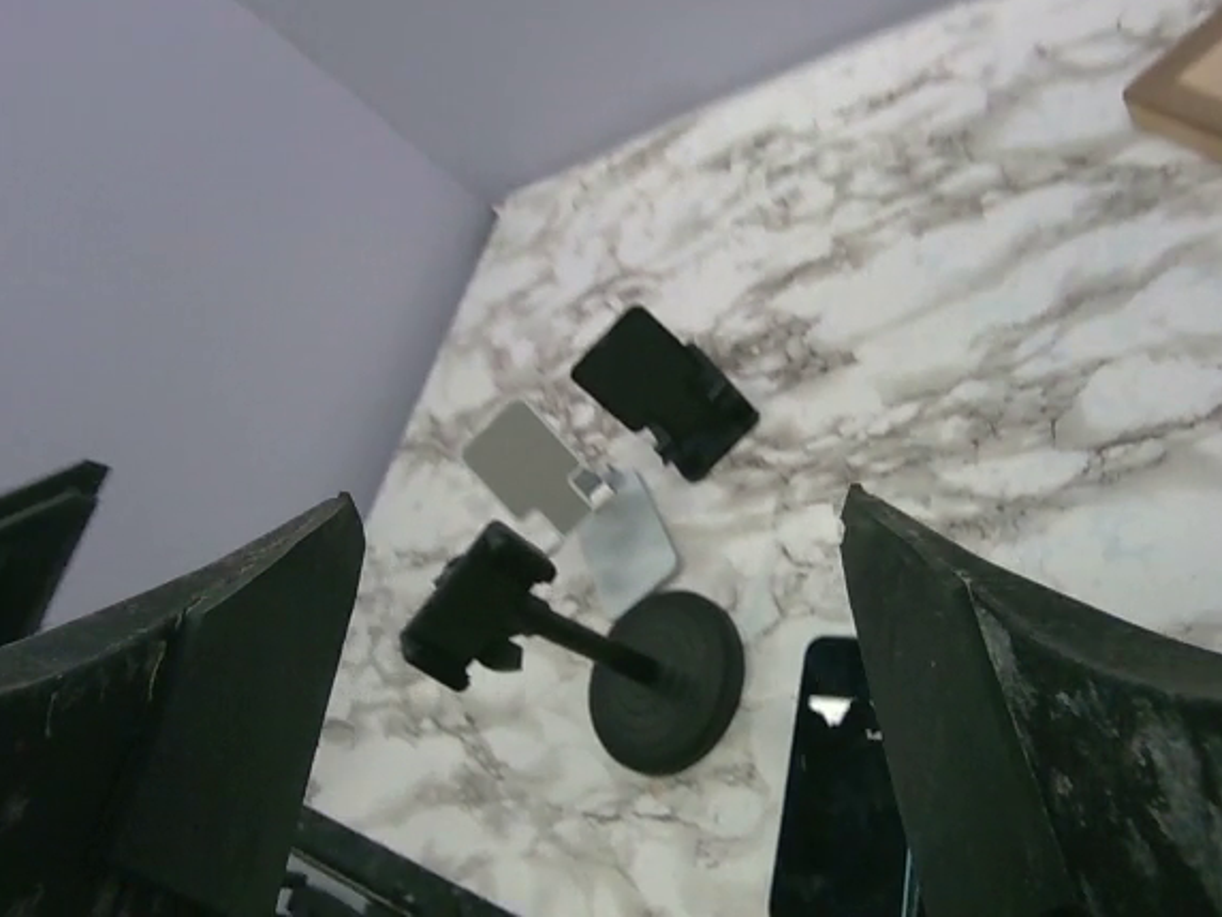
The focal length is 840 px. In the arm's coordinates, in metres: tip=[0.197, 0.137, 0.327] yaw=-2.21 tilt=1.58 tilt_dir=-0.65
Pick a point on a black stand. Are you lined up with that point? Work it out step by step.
Black stand: at (667, 672)
Where the gripper would land if it went straight down: (1114, 849)
Offset right in the picture ≈ -0.205 m
Offset up in the picture ≈ 0.125 m
Picture right, in the arm's axes = (cos(yaw), sin(yaw)) = (cos(-2.21), sin(-2.21)) = (-0.597, -0.803)
Picture up, in the arm's axes = (-sin(yaw), cos(yaw)) = (0.803, -0.597)
Move = offset right · picture right + offset up · picture up = -0.205 · (-0.597, -0.803) + 0.125 · (0.803, -0.597) = (0.223, 0.090) m
New position = tip + move = (0.197, 0.137) + (0.223, 0.090) = (0.420, 0.227) m
Length of the move = √(0.223² + 0.090²) = 0.240 m
Lined up (within 0.02 m)? 0.240 ≥ 0.02, so no
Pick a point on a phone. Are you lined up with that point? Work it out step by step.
Phone: at (844, 864)
Where the gripper would land if it went straight down: (1114, 849)
Offset right in the picture ≈ -0.118 m
Offset up in the picture ≈ 0.011 m
Picture right, in the arm's axes = (cos(yaw), sin(yaw)) = (cos(-2.21), sin(-2.21)) = (-0.597, -0.803)
Picture up, in the arm's axes = (-sin(yaw), cos(yaw)) = (0.803, -0.597)
Move = offset right · picture right + offset up · picture up = -0.118 · (-0.597, -0.803) + 0.011 · (0.803, -0.597) = (0.079, 0.088) m
New position = tip + move = (0.197, 0.137) + (0.079, 0.088) = (0.276, 0.225) m
Length of the move = √(0.079² + 0.088²) = 0.118 m
Lined up (within 0.02 m)? 0.118 ≥ 0.02, so no
